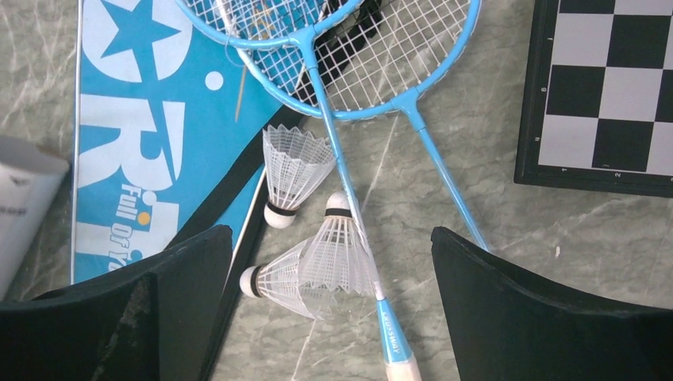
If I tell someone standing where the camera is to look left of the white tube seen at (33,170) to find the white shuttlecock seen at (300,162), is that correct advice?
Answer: No.
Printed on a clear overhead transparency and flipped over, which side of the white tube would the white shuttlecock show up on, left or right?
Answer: Left.
